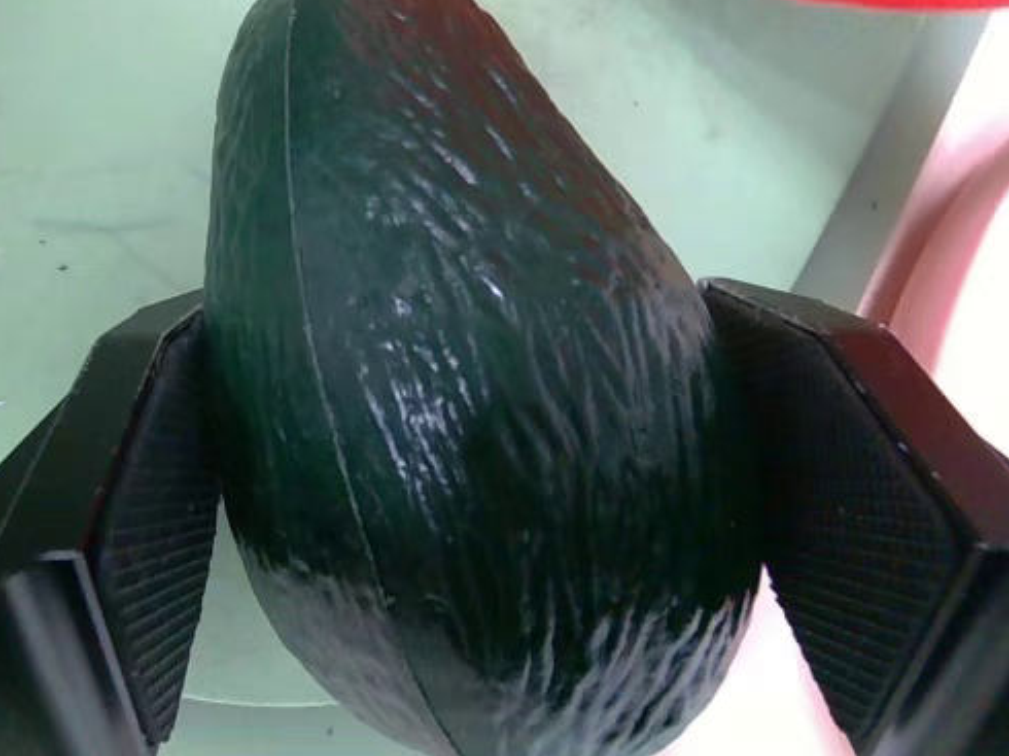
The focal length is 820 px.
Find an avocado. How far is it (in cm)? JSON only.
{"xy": [480, 433], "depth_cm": 6.2}
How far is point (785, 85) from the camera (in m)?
0.136
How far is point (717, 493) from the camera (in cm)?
6.9
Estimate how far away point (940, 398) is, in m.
0.067
